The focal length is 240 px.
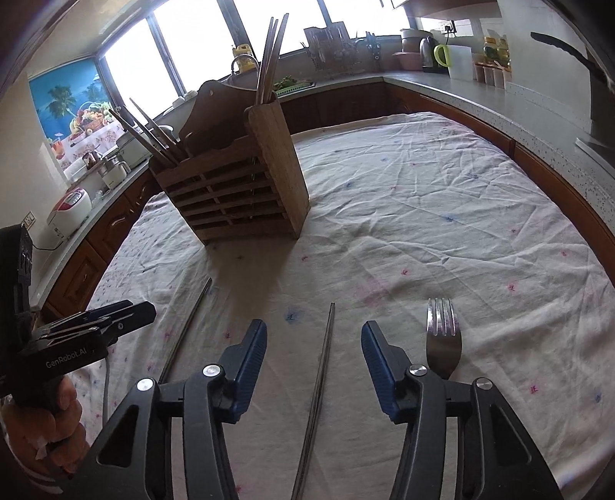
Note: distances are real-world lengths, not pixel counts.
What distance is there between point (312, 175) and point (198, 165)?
0.18 metres

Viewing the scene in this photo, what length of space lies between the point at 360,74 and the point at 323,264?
4.479 ft

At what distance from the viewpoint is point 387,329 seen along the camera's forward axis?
0.502ft

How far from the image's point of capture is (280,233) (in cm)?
25.8

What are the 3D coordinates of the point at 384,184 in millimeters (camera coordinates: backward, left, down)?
(-266, -87, -96)

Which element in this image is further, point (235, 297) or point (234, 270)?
point (234, 270)

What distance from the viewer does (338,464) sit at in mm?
101

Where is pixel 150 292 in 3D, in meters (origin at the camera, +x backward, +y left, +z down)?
(-0.257, 0.212, 0.038)

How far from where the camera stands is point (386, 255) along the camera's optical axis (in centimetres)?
19.5

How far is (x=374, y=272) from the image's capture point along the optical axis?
188mm

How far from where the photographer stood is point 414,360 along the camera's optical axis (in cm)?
13.2

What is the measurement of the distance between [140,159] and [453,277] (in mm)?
1977

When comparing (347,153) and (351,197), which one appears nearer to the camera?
(351,197)

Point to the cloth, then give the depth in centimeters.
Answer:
(423, 200), 22.9 centimeters

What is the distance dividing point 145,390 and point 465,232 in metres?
0.25

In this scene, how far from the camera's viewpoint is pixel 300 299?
191mm

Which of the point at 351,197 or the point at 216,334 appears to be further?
the point at 351,197

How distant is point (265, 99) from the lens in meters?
0.18
